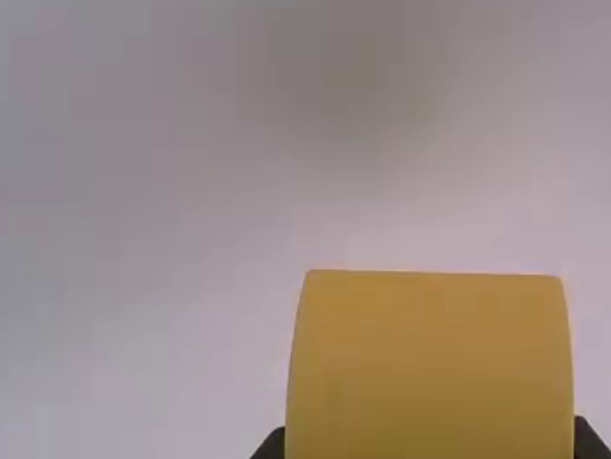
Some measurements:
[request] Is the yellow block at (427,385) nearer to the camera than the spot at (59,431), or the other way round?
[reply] The yellow block at (427,385).
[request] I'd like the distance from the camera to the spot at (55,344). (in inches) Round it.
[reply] Roughly 7 inches.
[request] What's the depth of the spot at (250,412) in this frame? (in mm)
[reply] Roughly 193 millimetres.
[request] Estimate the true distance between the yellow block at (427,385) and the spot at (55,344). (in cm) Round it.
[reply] Roughly 13 centimetres.
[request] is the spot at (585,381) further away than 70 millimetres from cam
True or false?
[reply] True.
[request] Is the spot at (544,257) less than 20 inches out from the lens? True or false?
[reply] True.
